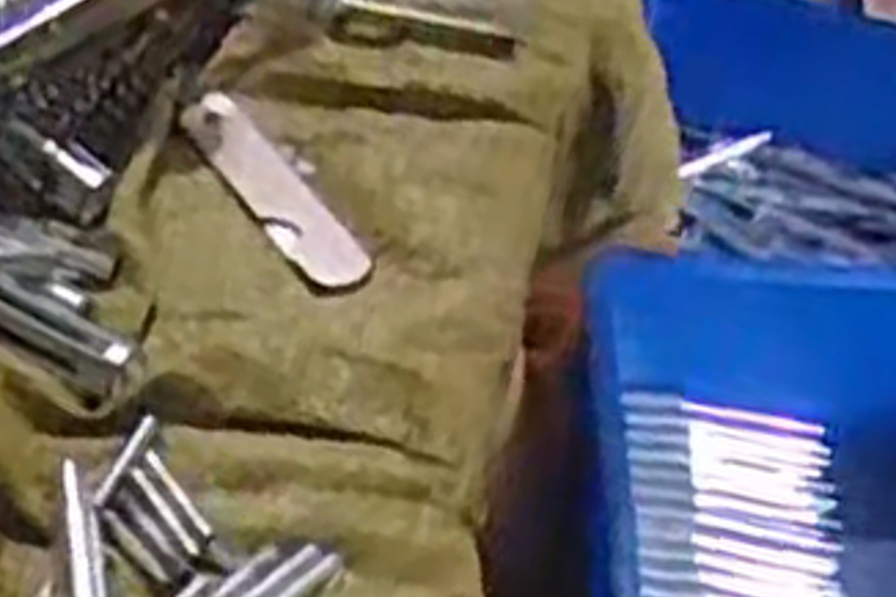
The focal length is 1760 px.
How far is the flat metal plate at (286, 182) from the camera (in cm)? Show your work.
Opposite edges: (198, 98), (354, 290)
Actual size ≈ 7.0 cm
Size in pixels = √((354 - 198)² + (290 - 98)²) = 247 px
Depth = focal length × actual size / size in pixels = 1760 × 7.0 / 247 = 49.9 cm
